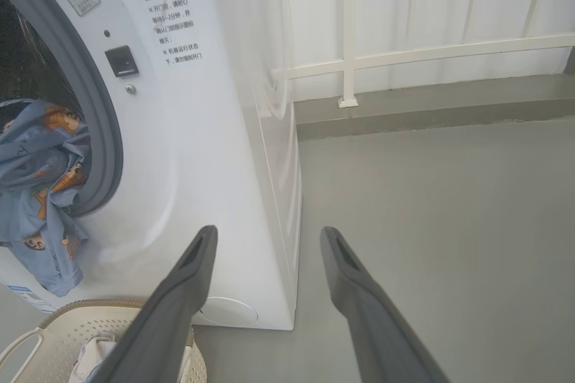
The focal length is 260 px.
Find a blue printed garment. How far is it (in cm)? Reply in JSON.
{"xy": [30, 180], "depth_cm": 31.6}
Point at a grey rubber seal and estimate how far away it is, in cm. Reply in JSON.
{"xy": [106, 138], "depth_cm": 26.6}
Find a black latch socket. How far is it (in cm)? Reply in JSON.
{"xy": [122, 61], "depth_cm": 21.5}
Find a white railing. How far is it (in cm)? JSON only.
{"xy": [346, 52], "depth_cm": 93.4}
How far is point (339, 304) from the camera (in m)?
0.084
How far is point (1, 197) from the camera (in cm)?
32.6
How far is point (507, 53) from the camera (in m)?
0.903
